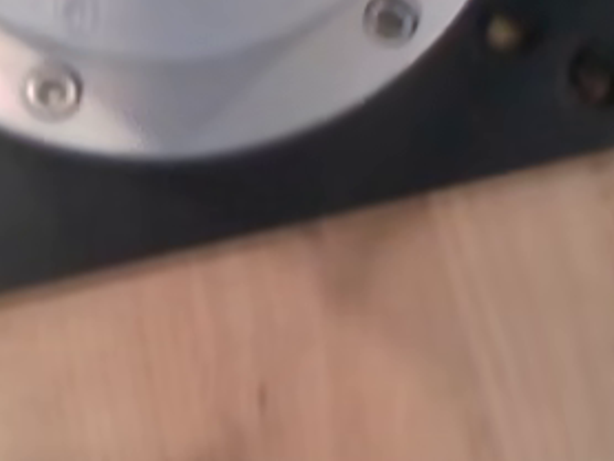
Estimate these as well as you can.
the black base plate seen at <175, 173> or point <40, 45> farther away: the black base plate seen at <175, 173>
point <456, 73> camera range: 20.6 cm
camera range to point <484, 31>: 20.7 cm
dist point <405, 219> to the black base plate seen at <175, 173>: 4.5 cm
